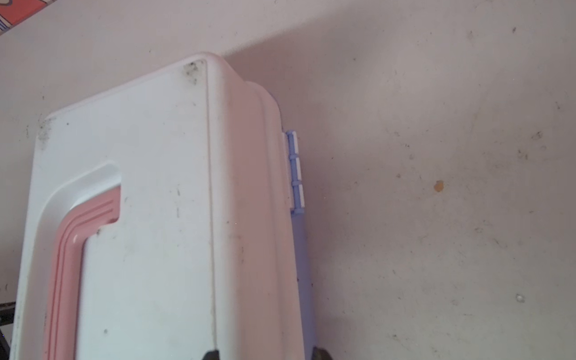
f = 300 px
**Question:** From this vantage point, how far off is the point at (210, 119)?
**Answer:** Its depth is about 13.1 cm.

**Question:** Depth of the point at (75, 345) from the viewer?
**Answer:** About 14.4 cm from the camera.

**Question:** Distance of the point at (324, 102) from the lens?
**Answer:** It's roughly 26.4 cm from the lens.

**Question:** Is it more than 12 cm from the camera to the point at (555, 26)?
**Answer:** Yes.

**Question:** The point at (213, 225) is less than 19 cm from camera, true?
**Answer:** Yes.

